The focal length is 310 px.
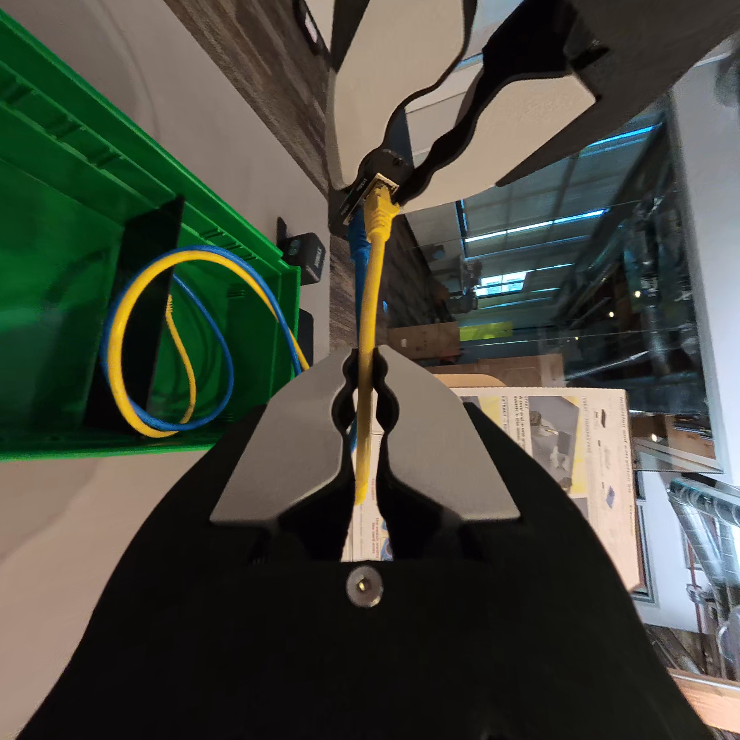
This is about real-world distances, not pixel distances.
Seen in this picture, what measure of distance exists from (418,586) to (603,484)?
50.7 cm

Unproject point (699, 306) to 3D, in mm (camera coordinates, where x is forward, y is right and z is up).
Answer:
(2164, 2275, 439)

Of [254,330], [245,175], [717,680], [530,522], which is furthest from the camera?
[717,680]

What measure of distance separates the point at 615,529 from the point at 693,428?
12.563 ft

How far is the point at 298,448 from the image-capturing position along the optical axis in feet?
0.264

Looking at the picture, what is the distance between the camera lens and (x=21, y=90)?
0.179 meters

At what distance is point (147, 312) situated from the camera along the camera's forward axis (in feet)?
0.812

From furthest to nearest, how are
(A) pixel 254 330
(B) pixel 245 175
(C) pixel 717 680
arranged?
1. (C) pixel 717 680
2. (B) pixel 245 175
3. (A) pixel 254 330

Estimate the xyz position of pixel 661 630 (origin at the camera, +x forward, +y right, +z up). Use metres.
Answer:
(3.206, 2.979, -2.658)

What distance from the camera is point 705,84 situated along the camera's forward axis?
86.95 inches

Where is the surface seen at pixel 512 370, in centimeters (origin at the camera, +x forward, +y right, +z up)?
(288.6, 131.0, -0.1)

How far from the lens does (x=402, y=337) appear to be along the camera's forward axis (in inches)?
135.40

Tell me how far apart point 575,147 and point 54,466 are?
1.215 ft

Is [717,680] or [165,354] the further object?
[717,680]

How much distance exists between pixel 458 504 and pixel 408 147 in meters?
0.152

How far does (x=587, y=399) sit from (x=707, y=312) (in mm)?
2614

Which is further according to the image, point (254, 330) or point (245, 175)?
point (245, 175)

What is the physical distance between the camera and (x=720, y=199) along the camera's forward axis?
6.987 ft

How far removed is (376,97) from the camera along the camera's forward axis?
3.98 inches

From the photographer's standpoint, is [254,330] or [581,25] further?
[254,330]

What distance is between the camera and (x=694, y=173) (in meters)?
2.192

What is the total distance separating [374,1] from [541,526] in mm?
131

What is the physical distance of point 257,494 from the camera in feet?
0.226
